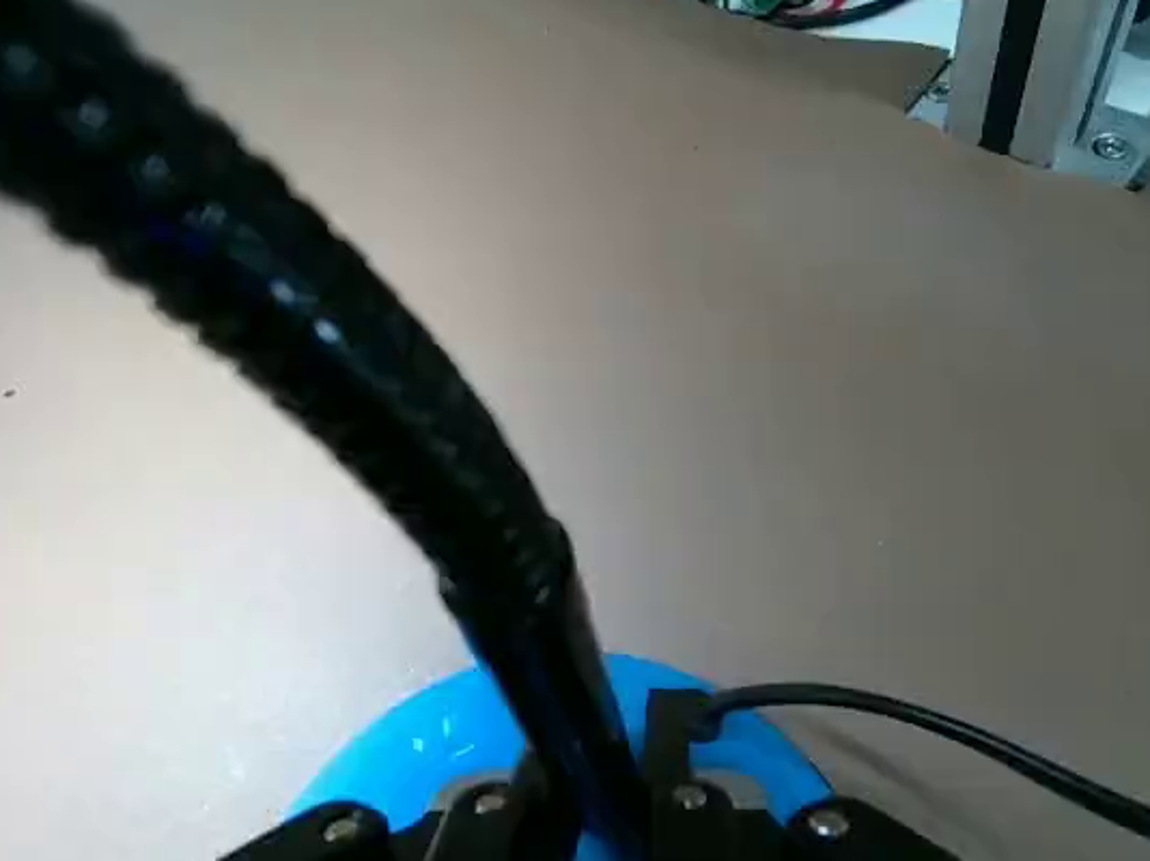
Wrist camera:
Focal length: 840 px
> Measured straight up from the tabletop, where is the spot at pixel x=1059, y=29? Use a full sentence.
Relative to the tabletop, the height of the spot at pixel x=1059, y=29 is 1.9 in.
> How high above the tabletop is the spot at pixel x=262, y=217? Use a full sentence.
Relative to the tabletop, the height of the spot at pixel x=262, y=217 is 6.6 in.
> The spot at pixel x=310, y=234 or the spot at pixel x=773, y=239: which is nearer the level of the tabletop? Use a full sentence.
The one that's lower is the spot at pixel x=773, y=239.
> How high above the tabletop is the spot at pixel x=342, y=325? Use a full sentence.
Relative to the tabletop, the height of the spot at pixel x=342, y=325 is 6.3 in.
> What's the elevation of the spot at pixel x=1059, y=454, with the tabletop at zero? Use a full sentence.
Relative to the tabletop, the height of the spot at pixel x=1059, y=454 is 0.0 in.
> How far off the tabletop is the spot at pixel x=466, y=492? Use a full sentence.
Relative to the tabletop, the height of the spot at pixel x=466, y=492 is 5.7 in.
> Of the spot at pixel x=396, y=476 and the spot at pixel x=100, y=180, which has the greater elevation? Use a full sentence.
Of the spot at pixel x=396, y=476 and the spot at pixel x=100, y=180, the spot at pixel x=100, y=180 is higher.
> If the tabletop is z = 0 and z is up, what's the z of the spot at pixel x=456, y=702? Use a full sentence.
The spot at pixel x=456, y=702 is 0.6 in above the tabletop.
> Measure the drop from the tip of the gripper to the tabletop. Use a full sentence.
The tool tip's height over the tabletop is 1.5 in.
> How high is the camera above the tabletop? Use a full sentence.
The lens's height over the tabletop is 7.7 in.
